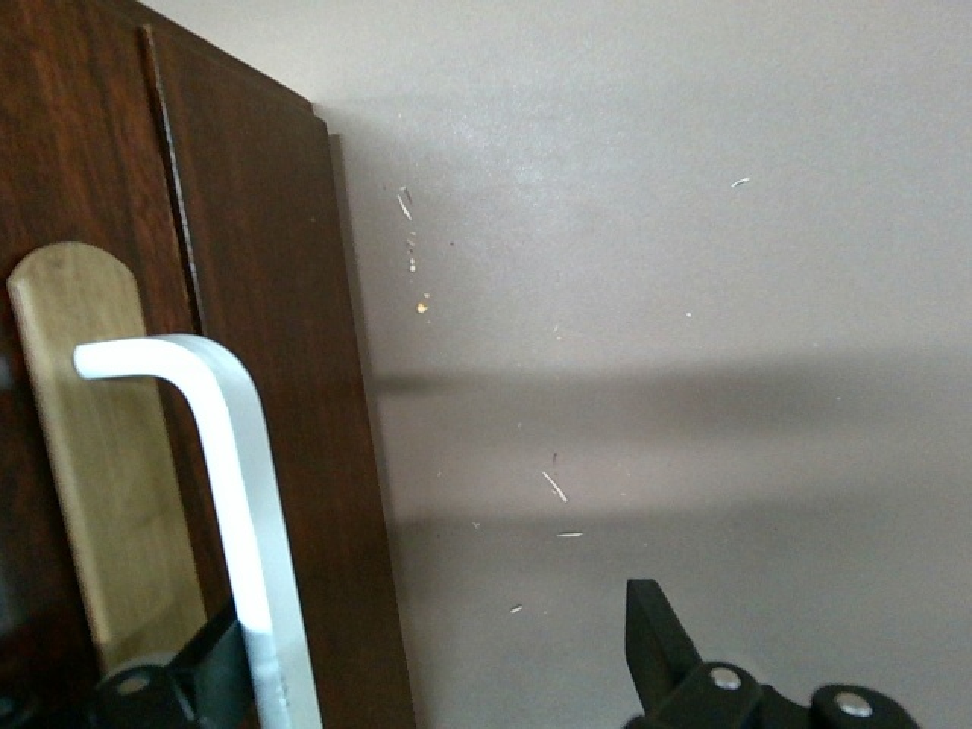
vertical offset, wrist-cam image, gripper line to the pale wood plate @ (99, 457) 47 mm up
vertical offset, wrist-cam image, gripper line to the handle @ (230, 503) 40 mm up
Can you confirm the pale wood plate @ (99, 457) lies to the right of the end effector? no
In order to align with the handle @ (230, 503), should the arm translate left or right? left
